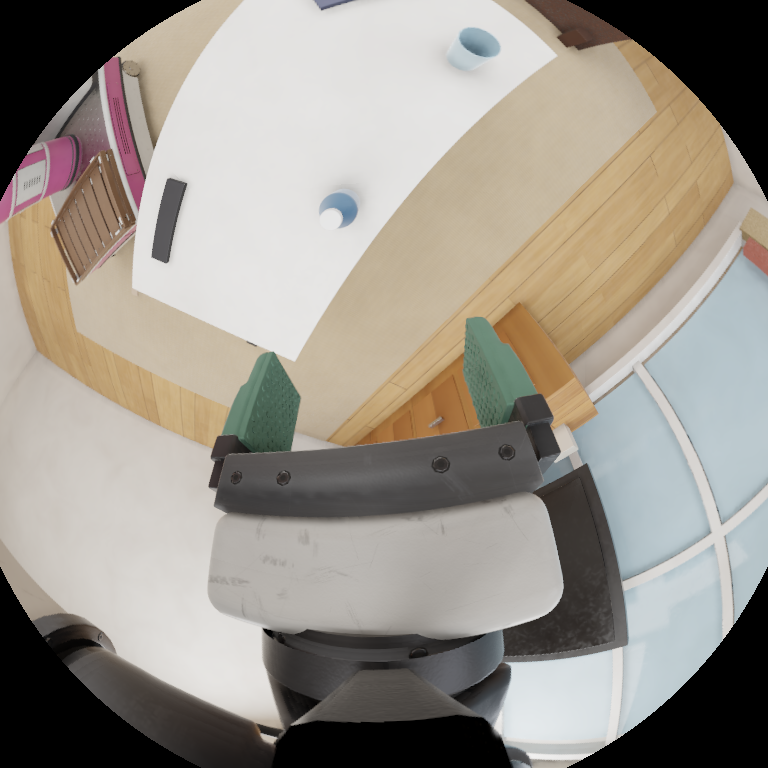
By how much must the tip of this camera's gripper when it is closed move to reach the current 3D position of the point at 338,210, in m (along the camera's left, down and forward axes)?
(0.051, -0.206, 0.136)

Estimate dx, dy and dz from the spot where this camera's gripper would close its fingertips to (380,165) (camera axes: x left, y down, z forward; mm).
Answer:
(0, -372, 204)

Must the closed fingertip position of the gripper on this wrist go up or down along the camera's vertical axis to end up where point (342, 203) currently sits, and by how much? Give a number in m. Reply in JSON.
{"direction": "up", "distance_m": 0.236}

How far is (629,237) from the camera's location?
2.326 feet

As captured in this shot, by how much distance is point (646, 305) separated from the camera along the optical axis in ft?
3.036

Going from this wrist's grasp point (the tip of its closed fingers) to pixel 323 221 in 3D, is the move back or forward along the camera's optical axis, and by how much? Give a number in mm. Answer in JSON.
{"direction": "forward", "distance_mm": 134}

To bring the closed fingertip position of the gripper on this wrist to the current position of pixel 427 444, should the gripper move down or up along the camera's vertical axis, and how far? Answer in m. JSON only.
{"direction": "down", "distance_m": 0.028}

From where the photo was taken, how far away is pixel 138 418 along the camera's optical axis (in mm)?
1599

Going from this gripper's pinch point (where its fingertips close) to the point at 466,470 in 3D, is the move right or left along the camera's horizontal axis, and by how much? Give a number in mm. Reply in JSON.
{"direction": "right", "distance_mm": 26}

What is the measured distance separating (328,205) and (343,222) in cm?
3.4

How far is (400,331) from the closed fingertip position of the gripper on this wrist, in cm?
106.3

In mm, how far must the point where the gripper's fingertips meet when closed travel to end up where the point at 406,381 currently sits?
1303

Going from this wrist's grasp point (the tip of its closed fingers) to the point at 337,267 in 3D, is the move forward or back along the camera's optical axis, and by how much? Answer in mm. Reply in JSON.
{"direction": "forward", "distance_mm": 354}

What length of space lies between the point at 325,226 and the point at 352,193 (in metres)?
0.138

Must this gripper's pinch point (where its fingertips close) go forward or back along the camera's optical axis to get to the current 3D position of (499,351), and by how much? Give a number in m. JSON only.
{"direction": "back", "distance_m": 0.038}

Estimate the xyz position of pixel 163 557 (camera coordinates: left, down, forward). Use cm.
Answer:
(173.5, 136.5, 113.7)

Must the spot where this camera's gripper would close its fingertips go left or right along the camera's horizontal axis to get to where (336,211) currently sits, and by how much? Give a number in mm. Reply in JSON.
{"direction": "left", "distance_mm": 52}

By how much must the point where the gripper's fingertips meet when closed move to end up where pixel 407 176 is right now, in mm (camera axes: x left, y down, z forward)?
(-48, -359, 221)

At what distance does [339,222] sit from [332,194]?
8.6 centimetres

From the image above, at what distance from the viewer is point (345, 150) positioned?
309 millimetres
